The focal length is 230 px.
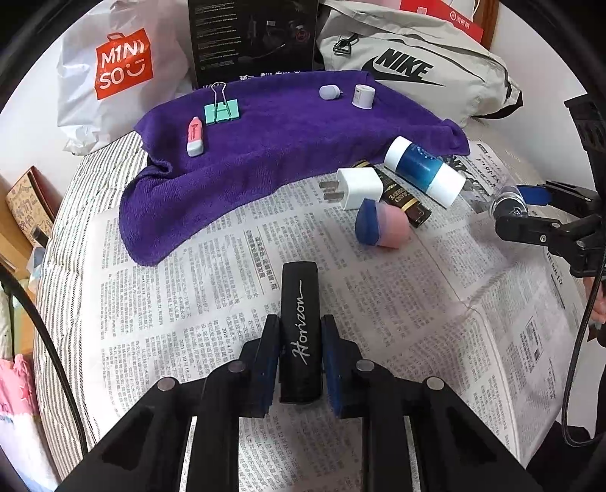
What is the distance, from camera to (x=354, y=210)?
0.571 ft

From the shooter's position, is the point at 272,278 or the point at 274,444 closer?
the point at 274,444

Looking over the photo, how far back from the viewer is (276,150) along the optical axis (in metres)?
0.153

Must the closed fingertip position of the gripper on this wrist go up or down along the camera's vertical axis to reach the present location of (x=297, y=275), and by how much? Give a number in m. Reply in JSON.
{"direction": "up", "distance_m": 0.028}

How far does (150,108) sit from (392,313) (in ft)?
1.296

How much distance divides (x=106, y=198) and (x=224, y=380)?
24.3cm

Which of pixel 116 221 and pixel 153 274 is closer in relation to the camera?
pixel 153 274

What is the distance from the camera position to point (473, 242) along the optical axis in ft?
0.538

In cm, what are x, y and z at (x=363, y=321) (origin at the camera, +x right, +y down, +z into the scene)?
(3.8, 3.4, 12.9)

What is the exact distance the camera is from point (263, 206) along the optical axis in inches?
6.74

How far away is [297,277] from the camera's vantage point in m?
0.129

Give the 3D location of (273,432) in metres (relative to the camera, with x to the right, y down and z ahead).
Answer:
(-0.013, 0.087, 0.096)

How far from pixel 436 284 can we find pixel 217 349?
0.148m

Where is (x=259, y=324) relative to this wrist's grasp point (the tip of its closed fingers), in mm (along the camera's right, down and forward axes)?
(-22, 0, -3)

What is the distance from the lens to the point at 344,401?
63 millimetres

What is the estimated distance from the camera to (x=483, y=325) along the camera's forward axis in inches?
4.81

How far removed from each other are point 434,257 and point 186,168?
0.226 m

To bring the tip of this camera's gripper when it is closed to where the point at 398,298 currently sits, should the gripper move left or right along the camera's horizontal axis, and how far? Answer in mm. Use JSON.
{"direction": "right", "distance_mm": 63}

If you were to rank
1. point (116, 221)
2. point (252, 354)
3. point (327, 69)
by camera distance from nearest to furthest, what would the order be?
point (252, 354), point (116, 221), point (327, 69)

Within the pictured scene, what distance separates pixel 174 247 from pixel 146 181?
5.3 centimetres

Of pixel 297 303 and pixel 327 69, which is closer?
pixel 297 303

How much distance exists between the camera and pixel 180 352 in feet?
0.380

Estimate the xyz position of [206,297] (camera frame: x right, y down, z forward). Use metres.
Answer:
(-0.057, 0.021, 0.135)

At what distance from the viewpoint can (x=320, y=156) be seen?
0.558 ft

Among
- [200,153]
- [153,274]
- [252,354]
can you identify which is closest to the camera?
[252,354]

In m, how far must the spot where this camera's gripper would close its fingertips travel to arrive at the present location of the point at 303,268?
0.032

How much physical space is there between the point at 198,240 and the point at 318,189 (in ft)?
0.338
